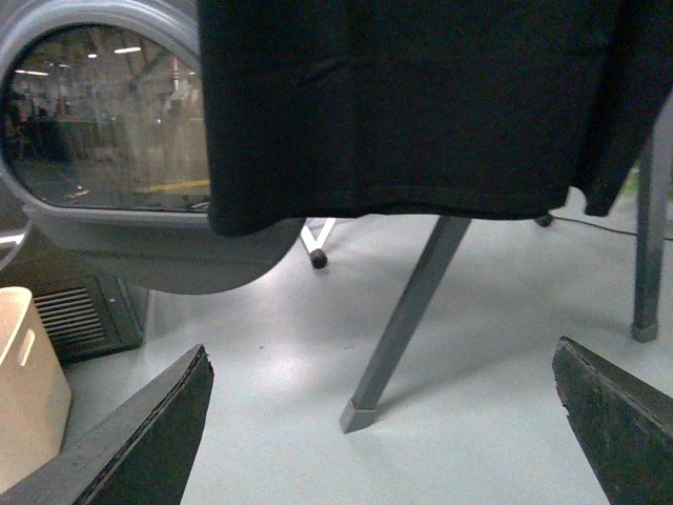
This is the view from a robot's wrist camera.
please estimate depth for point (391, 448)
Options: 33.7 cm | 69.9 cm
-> 69.9 cm
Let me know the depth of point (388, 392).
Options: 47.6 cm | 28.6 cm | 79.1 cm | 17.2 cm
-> 79.1 cm
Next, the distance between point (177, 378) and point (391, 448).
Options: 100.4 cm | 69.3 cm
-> 69.3 cm
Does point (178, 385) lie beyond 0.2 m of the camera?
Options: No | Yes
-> No
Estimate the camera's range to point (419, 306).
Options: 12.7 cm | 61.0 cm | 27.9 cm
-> 61.0 cm
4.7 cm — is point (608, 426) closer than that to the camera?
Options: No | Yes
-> No
